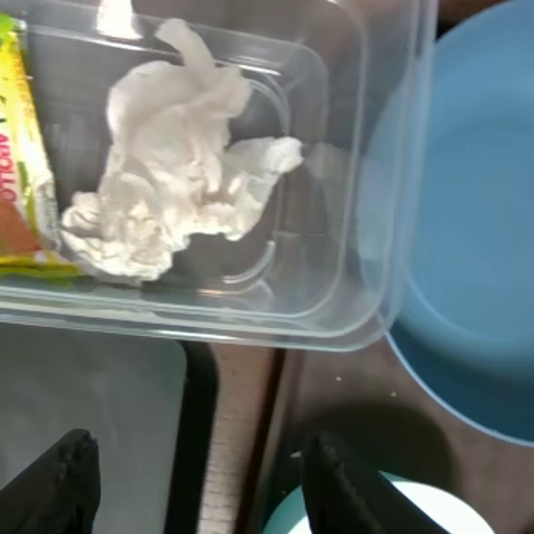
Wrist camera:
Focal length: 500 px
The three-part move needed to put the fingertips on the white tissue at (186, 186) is 0.2in to the left, 0.6in up and 5.1in forward.
